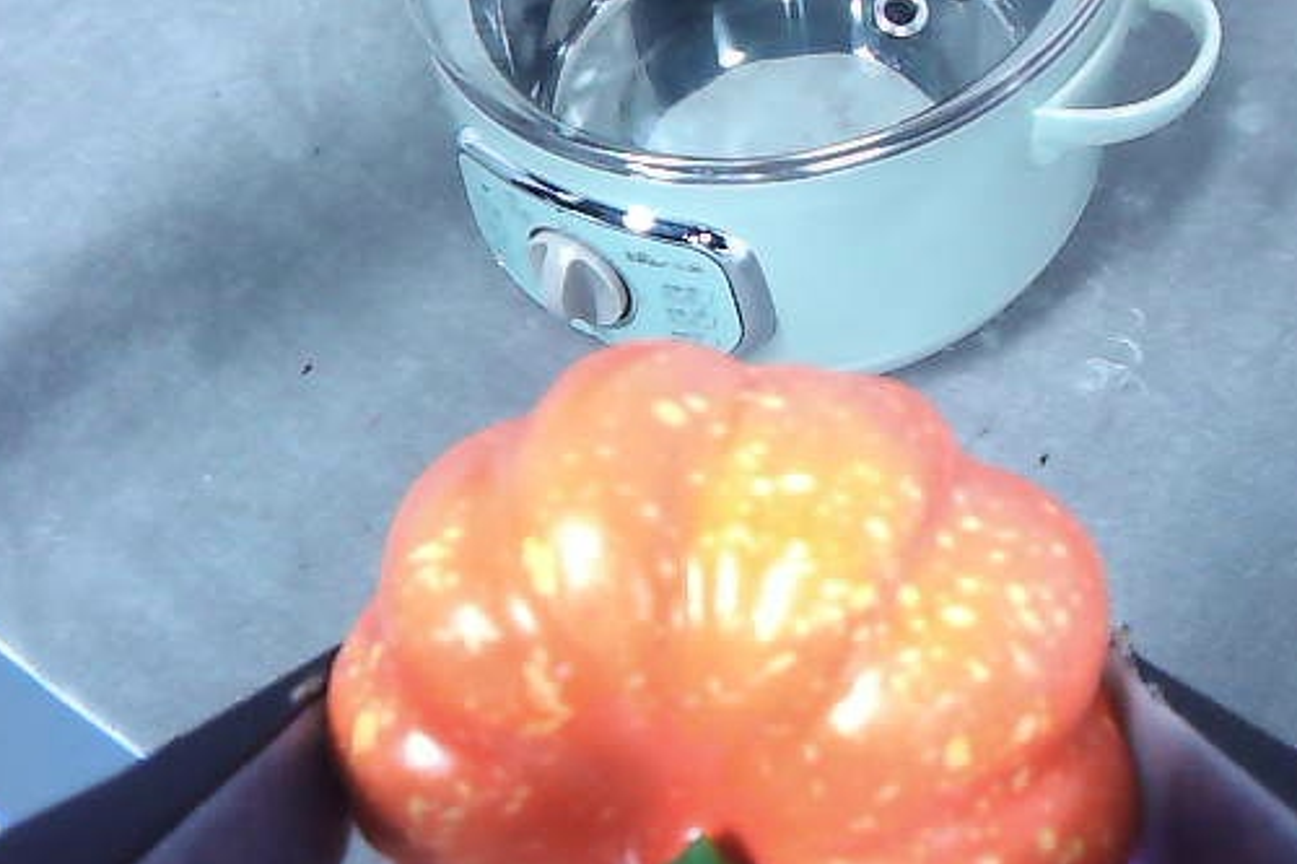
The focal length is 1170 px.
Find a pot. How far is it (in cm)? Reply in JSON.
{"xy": [774, 89], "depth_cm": 50.7}
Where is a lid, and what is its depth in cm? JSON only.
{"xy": [792, 6], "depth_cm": 50.3}
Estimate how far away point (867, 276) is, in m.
0.378
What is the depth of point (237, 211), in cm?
53.5
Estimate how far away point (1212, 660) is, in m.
0.391
